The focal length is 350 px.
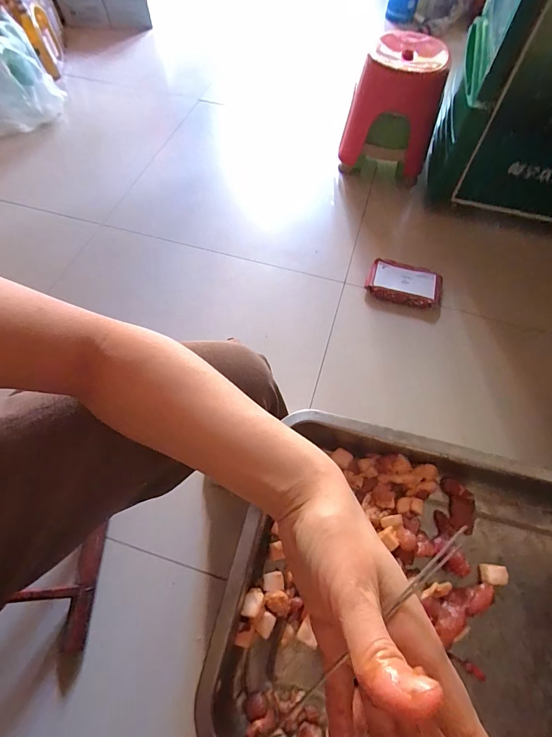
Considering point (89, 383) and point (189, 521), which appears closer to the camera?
point (89, 383)

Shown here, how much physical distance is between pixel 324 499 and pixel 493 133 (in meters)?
1.30

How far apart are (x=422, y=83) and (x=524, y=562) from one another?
1362mm

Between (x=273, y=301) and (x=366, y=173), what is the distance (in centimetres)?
66.4

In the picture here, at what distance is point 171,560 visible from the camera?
711 mm

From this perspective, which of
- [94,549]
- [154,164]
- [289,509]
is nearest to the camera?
[289,509]

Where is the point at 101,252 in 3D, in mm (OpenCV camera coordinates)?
(-573, -382, 1151)

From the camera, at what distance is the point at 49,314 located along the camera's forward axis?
0.801 feet

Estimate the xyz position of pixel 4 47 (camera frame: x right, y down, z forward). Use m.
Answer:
(-0.894, -1.059, 1.149)

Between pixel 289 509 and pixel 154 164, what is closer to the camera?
pixel 289 509

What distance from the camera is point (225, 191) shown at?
135.9 centimetres

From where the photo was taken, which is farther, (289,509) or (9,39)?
(9,39)

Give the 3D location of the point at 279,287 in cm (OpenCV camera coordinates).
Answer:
(1.2, -25.3, 107.9)

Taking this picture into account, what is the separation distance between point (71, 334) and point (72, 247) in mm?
1109

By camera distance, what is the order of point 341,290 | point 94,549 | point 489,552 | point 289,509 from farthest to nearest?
point 341,290
point 94,549
point 489,552
point 289,509

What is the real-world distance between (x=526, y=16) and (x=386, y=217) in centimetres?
58.7

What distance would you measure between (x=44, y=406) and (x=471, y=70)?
1815 millimetres

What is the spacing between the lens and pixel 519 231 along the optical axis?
1.11 m

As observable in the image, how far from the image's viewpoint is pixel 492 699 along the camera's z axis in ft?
0.90

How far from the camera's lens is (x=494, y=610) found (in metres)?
0.30

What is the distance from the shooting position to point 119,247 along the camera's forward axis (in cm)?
114.4

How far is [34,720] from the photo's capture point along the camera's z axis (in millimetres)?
576

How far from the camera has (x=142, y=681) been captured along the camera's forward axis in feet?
2.01
